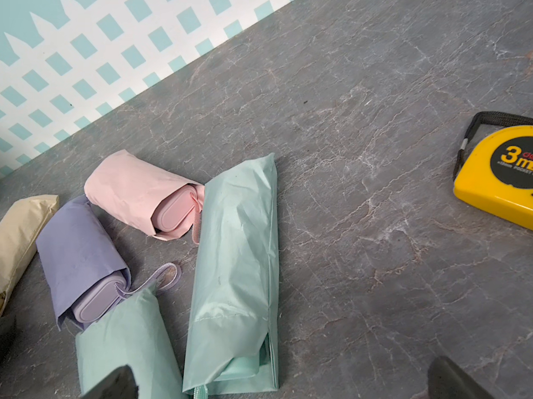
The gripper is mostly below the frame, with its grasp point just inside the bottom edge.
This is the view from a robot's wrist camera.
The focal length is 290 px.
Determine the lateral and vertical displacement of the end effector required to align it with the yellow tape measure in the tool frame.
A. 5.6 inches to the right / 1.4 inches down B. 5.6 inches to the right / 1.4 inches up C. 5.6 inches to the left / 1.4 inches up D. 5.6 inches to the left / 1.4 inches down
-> B
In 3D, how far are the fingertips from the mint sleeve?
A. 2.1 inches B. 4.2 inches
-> B
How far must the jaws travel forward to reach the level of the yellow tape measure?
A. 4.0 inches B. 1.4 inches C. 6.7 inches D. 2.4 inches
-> A
